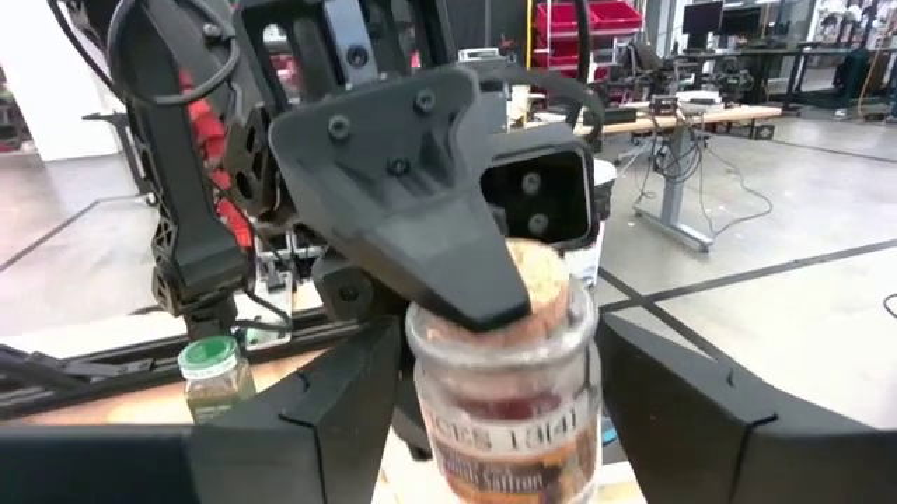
- Side offset from my fingertips to the green-lidded jar near (216, 371)?
[A] 0.197 m to the right
[B] 0.197 m to the left
- [B]
- how far in front of the tool tip is the green-lidded jar near (216, 371), along the approach
[A] 0.837 m
[B] 1.682 m
[C] 0.416 m
[D] 0.207 m
- [D]
- How far is the fingertip position from the cork-topped spice jar near (509, 380)?
[A] 0.010 m
[B] 0.006 m
[C] 0.016 m
[D] 0.028 m
- [D]
- Vertically, in the tool's frame, how far is it from the tool tip's line to the green-lidded jar near (216, 371)?
[A] 0.157 m up
[B] 0.157 m down
- [B]
